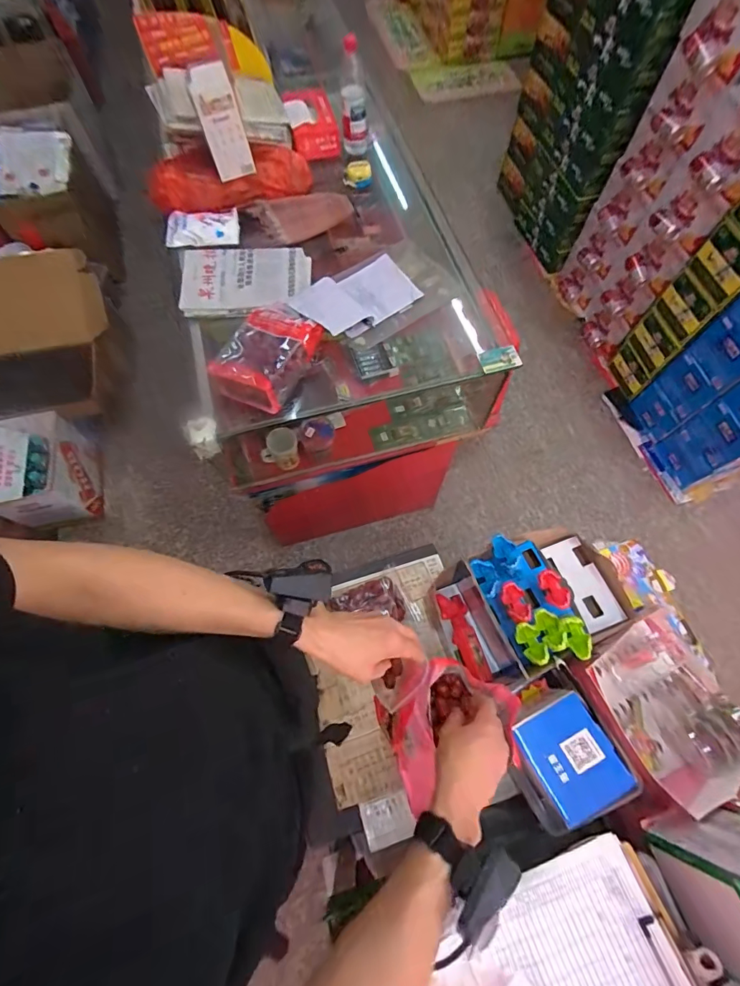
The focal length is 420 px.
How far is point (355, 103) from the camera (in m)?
1.048
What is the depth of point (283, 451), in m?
0.973
